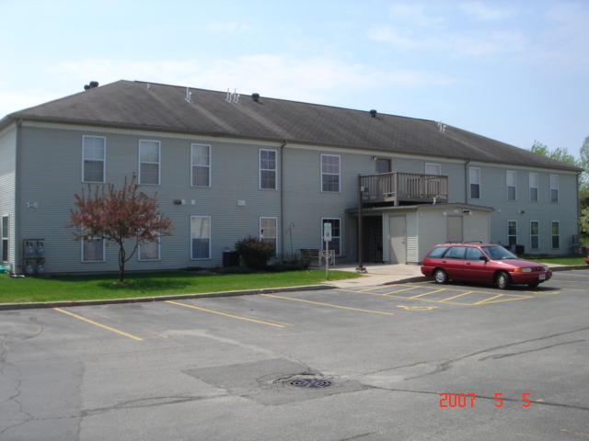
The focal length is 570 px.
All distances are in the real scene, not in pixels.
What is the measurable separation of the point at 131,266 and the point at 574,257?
26561mm

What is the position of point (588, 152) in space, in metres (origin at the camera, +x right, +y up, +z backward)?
(35.81, 8.24, -69.81)

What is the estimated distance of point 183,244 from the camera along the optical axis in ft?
80.1

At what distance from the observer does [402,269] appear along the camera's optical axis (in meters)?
24.6

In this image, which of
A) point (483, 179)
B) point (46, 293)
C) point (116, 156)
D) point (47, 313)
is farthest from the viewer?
point (483, 179)

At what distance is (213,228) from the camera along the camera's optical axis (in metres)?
25.2

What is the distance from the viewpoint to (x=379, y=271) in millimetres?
24141

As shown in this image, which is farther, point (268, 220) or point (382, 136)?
point (382, 136)

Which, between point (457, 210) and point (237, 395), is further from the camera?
point (457, 210)

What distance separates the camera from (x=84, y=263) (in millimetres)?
22297

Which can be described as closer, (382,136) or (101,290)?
(101,290)

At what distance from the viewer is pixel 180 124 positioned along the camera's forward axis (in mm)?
24547

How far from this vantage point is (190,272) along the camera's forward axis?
23.4 metres

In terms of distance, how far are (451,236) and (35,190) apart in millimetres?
18150

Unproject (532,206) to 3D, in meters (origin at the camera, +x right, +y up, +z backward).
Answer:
(15.11, 0.91, -36.41)

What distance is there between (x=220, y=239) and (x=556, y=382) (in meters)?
19.4

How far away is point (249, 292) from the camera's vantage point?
17359mm

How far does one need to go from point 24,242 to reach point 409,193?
17.1m

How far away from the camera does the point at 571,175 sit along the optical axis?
129 feet

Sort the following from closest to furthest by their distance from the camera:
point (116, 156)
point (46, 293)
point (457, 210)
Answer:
point (46, 293)
point (116, 156)
point (457, 210)

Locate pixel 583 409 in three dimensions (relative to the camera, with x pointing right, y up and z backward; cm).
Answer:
(302, -198, -600)

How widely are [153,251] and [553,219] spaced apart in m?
26.8

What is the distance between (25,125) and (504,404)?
20.1 meters
